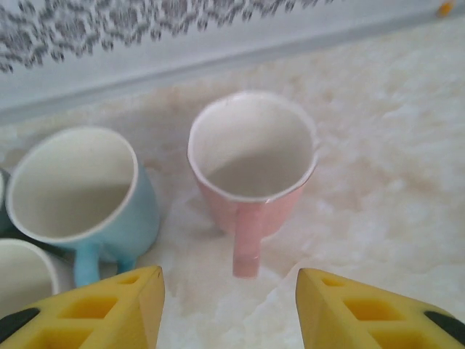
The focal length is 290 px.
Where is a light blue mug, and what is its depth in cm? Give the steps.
Position in the image: (81, 195)
Opposite edges: (35, 147), (142, 253)
Apparent size = sqrt((142 - 35)**2 + (253 - 147)**2) = 151 px
Real size ~ 11.2 cm
Depth = focal length * real size / apparent size = 290 * 11.2 / 151 = 21.5 cm
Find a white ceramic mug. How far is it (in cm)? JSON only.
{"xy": [33, 275], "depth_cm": 18.5}
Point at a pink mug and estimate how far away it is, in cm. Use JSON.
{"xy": [252, 152], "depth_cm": 22.7}
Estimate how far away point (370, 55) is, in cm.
38.0
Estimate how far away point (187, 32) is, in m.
0.361
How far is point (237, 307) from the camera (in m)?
0.236
